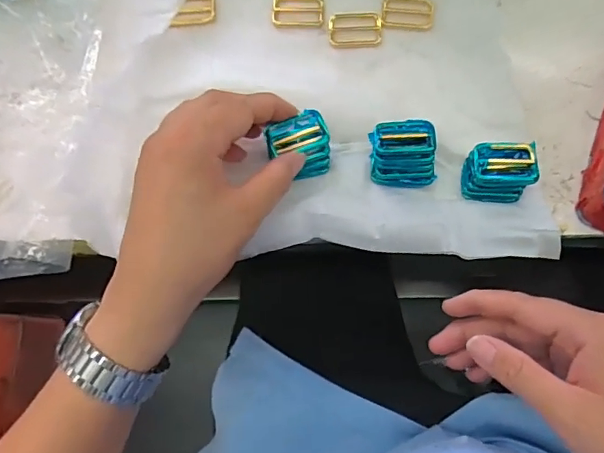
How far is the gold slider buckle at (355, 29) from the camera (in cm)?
41.2
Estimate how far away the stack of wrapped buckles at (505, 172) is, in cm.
35.7
